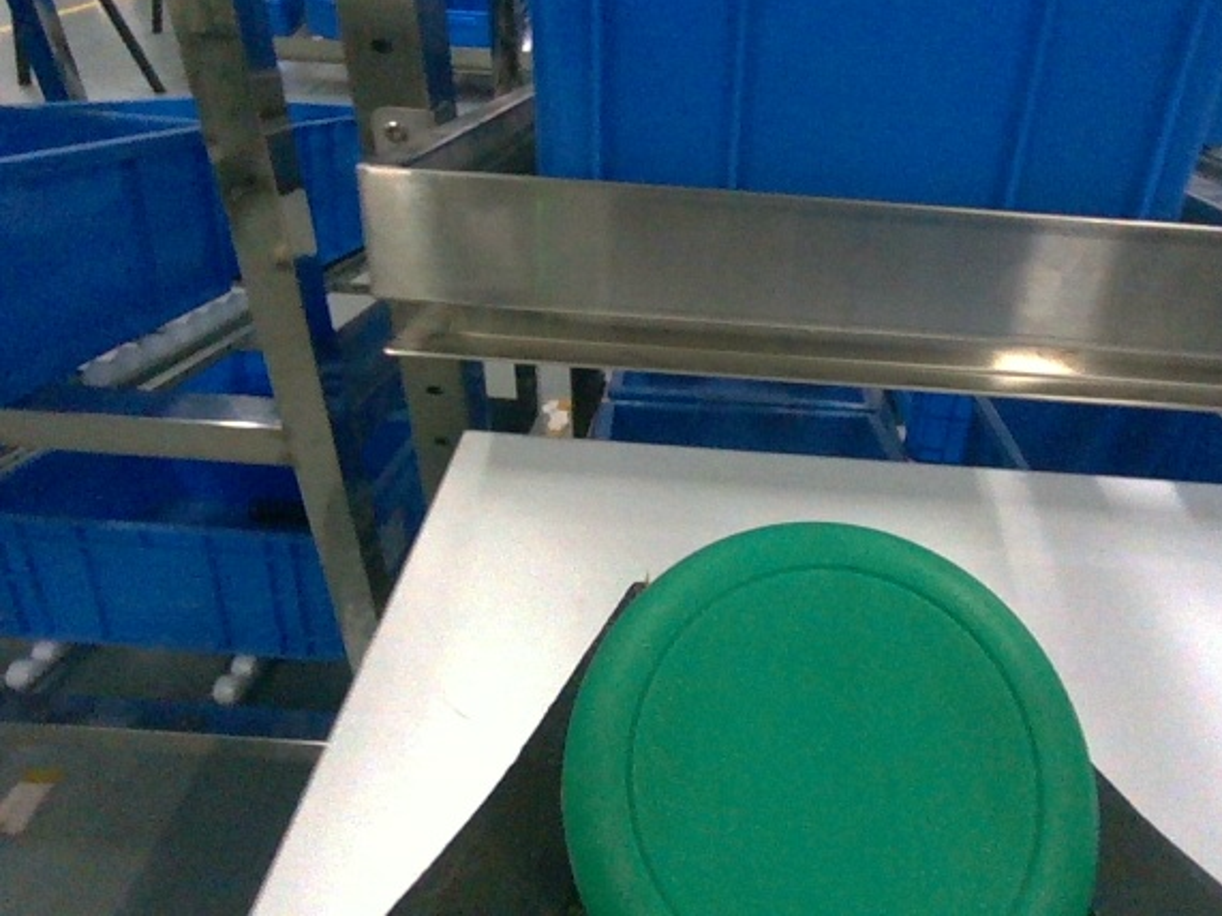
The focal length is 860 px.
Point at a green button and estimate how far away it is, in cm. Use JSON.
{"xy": [820, 724], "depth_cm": 6.4}
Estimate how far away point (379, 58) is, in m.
0.52
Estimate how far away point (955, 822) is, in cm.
6.1
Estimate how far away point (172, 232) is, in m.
0.79
